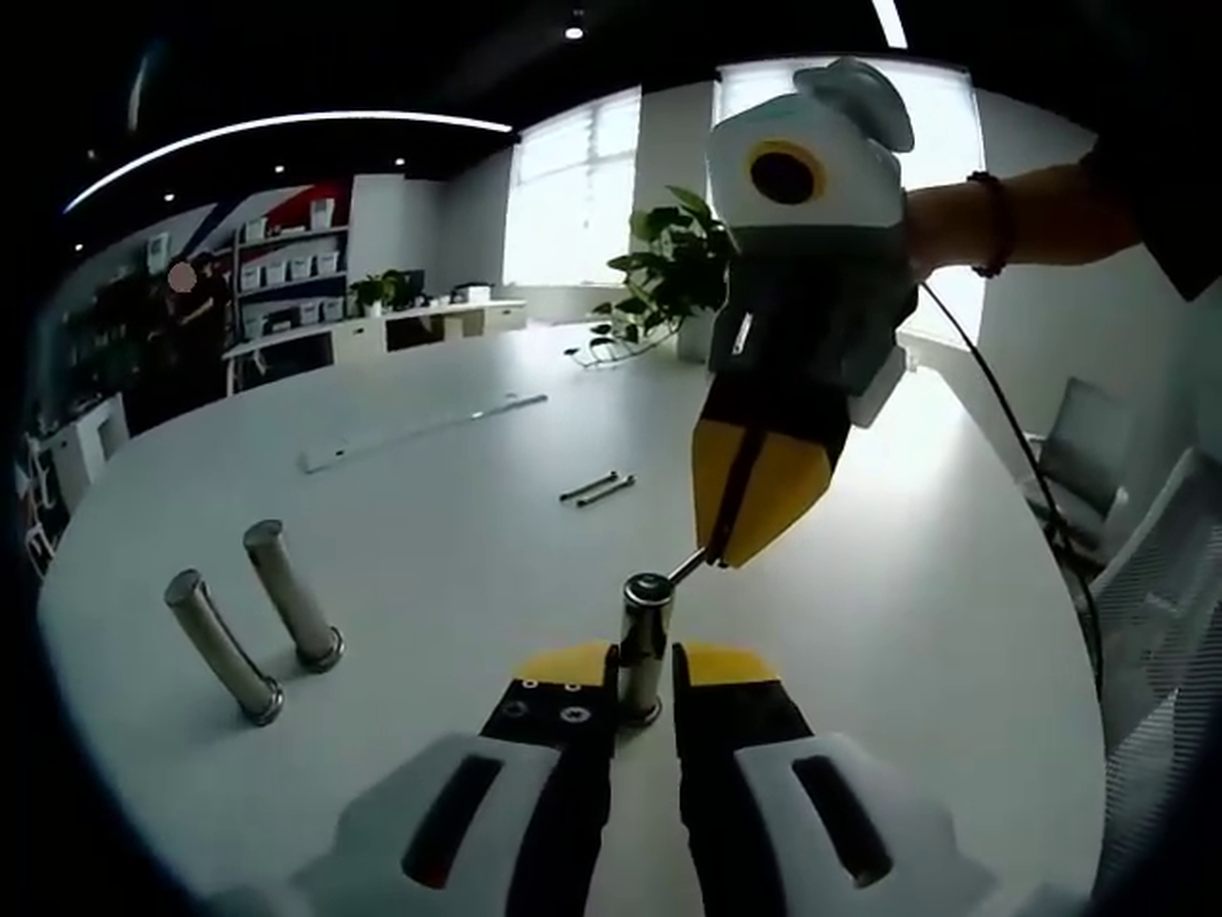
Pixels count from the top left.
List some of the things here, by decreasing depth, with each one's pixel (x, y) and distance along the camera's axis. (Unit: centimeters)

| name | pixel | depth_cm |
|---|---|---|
| green potted plant | [375, 293] | 255.3 |
| white cabinet | [356, 341] | 219.9 |
| green potted plant | [674, 283] | 68.6 |

